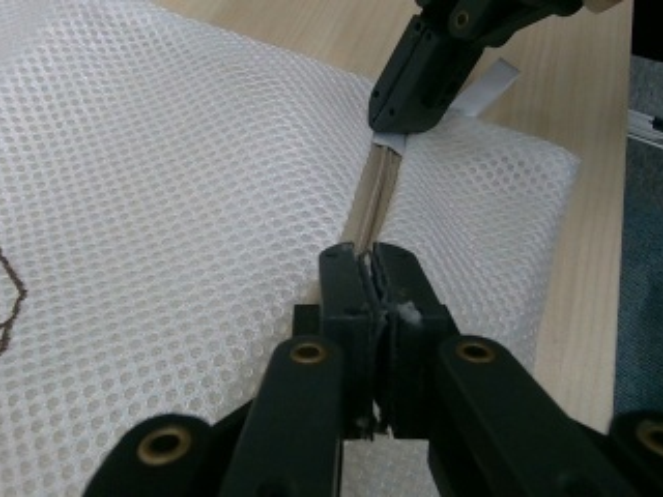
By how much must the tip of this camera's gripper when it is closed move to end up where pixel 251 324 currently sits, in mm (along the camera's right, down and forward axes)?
(-32, 15, 20)

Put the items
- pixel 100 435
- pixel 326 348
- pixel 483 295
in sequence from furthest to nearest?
pixel 483 295 > pixel 100 435 > pixel 326 348

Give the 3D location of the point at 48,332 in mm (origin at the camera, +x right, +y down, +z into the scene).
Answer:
(-81, 24, 127)

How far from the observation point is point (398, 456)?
105 mm

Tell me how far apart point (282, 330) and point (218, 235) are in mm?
39

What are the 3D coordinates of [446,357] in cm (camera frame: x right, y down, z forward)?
(1.7, 1.7, 6.8)

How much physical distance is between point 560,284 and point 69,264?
0.166 metres

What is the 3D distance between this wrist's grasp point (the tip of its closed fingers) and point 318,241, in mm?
38

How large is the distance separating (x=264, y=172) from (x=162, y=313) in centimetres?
6.0

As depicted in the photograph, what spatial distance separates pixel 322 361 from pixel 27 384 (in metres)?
0.097

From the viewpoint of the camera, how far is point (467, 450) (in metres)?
0.060

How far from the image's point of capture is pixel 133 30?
18.2cm

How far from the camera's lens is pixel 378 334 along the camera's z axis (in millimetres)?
81

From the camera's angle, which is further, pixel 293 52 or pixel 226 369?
pixel 293 52

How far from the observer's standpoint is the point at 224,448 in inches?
2.44

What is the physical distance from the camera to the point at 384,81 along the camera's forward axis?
0.525 ft

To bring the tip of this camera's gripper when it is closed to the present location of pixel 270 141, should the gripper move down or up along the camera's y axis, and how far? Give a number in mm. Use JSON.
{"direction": "up", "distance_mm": 47}

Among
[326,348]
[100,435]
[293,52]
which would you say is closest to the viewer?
[326,348]

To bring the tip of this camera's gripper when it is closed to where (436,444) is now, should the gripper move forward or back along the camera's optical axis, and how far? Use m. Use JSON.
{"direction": "back", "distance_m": 0.041}

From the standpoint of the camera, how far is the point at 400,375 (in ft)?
0.249

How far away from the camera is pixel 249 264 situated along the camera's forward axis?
0.143 metres

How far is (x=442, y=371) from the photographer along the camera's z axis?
0.068 metres

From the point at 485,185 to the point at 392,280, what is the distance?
0.098 metres

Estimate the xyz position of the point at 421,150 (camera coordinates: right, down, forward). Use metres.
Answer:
(0.035, -0.038, 0.173)

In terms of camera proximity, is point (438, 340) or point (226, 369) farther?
point (226, 369)

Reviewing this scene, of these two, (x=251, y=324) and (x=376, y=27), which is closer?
(x=251, y=324)

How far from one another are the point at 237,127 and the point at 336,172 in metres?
0.042
